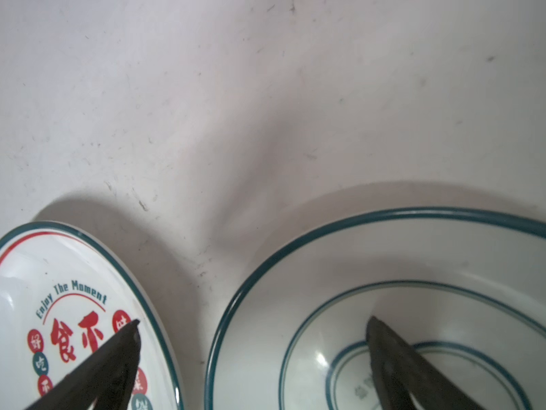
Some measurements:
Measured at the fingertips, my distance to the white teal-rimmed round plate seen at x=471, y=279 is 0.09 m.
